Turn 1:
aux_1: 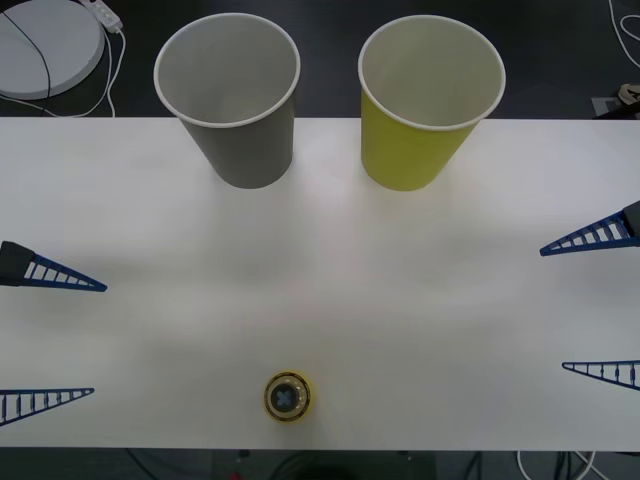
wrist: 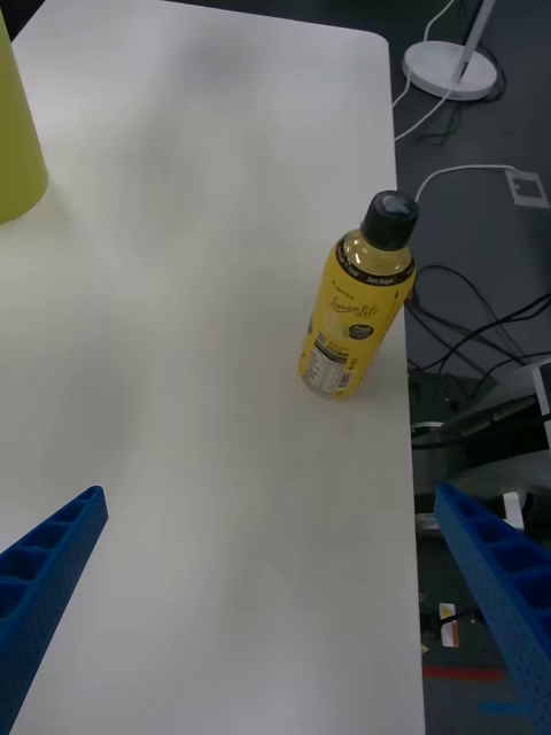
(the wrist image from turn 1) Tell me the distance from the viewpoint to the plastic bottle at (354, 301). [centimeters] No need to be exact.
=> Approximately 31 centimetres
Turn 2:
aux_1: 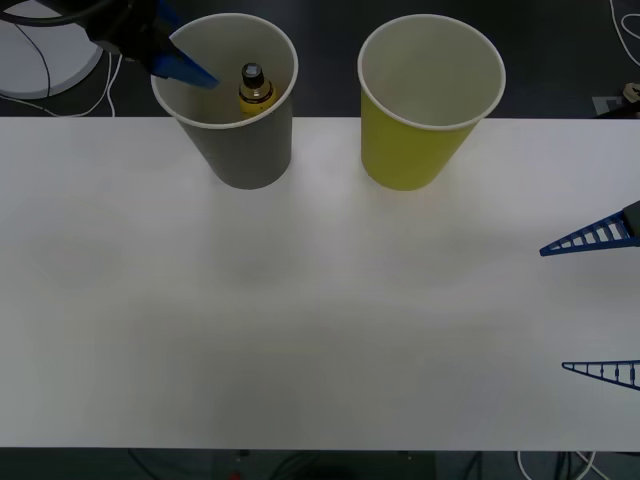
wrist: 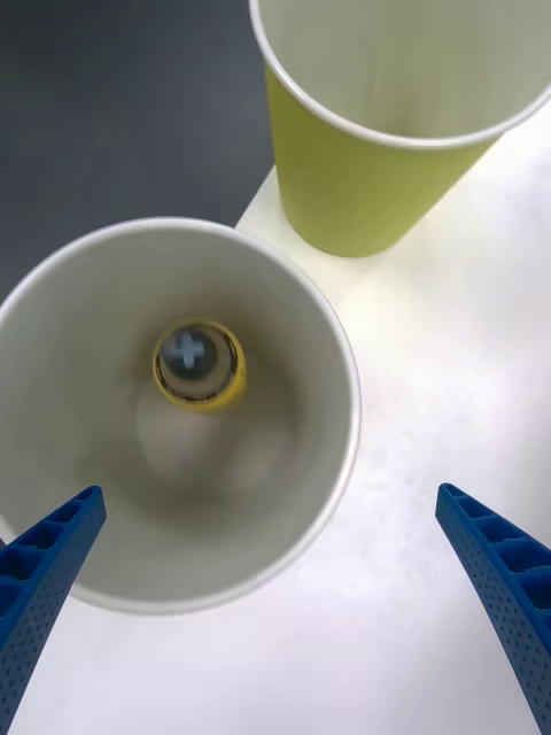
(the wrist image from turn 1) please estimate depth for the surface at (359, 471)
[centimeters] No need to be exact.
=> Approximately 40 centimetres
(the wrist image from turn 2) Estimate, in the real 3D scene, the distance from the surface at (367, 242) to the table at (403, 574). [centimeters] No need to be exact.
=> Approximately 33 centimetres
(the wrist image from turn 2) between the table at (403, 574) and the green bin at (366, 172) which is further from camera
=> The table
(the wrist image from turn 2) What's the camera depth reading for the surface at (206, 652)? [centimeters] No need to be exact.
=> Approximately 43 centimetres
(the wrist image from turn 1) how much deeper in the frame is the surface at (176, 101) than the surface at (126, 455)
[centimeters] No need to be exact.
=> Approximately 27 centimetres
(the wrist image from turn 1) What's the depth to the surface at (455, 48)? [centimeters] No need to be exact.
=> Approximately 223 centimetres
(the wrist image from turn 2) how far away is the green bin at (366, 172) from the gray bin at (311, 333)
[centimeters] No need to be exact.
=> Approximately 12 centimetres
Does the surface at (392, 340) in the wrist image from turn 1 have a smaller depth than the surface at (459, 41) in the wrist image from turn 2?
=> No
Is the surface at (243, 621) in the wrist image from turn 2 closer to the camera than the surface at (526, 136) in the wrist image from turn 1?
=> Yes
